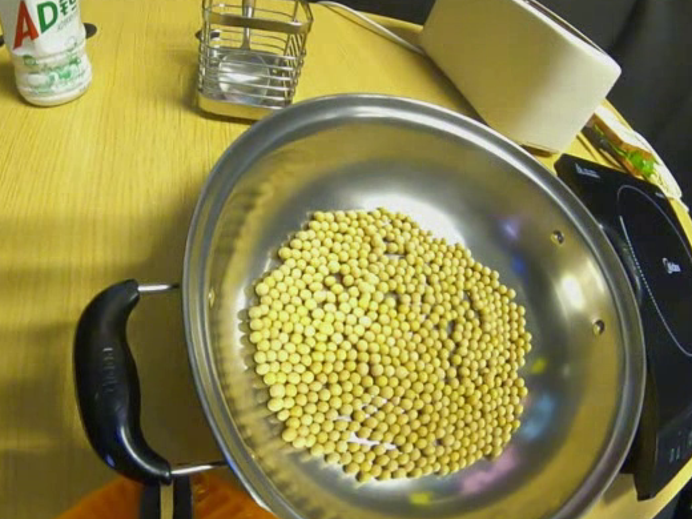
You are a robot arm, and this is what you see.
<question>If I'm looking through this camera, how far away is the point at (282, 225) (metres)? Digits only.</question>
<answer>0.241</answer>
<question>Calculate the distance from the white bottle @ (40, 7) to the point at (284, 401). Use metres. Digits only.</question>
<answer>0.310</answer>
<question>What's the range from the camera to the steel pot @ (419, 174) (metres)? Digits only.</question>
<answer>0.289</answer>
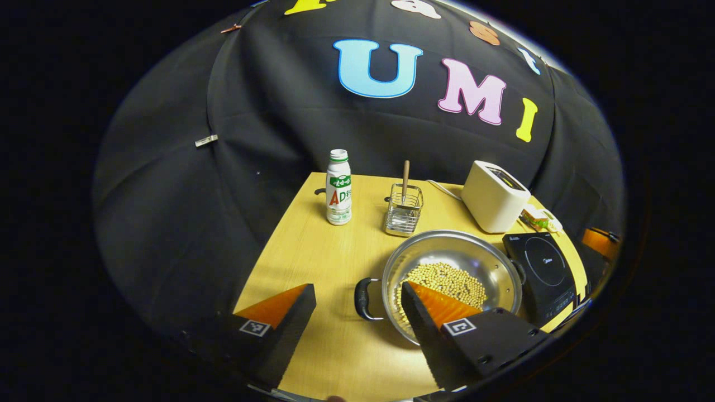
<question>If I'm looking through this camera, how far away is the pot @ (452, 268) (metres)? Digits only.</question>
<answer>0.322</answer>
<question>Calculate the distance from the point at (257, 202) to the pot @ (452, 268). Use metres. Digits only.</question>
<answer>0.779</answer>
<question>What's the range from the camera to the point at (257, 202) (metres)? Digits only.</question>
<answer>0.718</answer>
